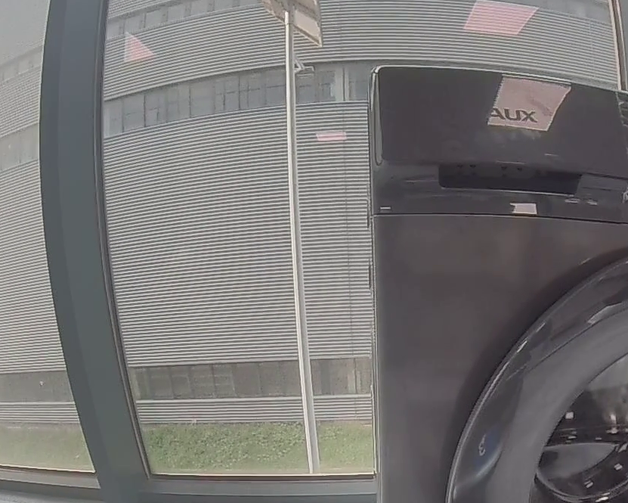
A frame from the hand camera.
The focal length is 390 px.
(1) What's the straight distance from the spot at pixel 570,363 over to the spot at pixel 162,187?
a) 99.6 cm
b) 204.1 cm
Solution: a)
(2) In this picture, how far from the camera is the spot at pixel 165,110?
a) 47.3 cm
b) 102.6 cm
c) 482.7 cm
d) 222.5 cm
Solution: b)
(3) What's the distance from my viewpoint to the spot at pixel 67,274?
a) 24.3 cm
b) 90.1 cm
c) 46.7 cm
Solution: b)
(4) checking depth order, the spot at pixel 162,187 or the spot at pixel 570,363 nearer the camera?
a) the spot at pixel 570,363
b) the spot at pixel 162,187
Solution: a)
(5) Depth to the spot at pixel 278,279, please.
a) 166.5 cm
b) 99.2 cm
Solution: b)
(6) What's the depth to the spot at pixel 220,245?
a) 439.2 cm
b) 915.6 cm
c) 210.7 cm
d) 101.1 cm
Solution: d)
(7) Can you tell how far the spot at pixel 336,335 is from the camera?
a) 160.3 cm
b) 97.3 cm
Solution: b)
